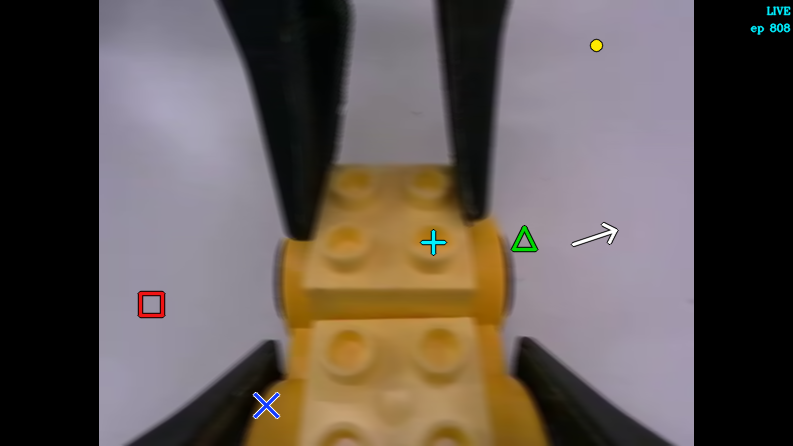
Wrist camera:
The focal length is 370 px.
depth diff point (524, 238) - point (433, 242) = 0.056 m
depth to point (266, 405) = 0.071 m
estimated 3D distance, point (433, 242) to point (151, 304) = 0.100 m
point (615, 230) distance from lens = 0.134 m
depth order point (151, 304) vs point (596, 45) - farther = point (596, 45)
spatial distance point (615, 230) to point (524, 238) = 0.035 m
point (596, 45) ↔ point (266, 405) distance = 0.255 m
